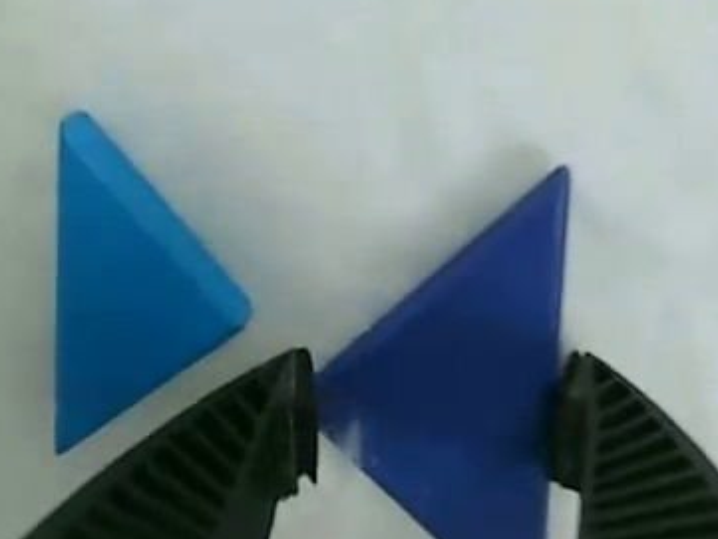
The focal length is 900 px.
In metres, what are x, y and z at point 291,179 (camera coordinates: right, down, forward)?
(-0.009, -0.012, 0.124)

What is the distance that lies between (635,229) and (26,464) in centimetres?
10.3

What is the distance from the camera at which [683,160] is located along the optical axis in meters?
0.119

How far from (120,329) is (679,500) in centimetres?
7.0

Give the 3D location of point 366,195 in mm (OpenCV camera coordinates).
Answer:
(1, -10, 124)

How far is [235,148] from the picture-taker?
4.81 inches

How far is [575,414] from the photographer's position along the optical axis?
0.116 metres

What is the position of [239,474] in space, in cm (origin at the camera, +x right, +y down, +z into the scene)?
(-1.4, 2.3, 10.3)

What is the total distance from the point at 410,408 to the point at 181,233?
0.040m

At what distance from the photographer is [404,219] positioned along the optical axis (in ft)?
0.410

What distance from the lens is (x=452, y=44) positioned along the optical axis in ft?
0.375

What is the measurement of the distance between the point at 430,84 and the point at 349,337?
39 mm

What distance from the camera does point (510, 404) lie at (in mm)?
125

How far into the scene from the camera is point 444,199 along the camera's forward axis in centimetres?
12.3

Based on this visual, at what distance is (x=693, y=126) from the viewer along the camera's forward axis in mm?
117

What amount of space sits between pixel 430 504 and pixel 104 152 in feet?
0.222

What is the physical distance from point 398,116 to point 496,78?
14mm

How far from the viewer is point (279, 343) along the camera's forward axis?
13.5 centimetres
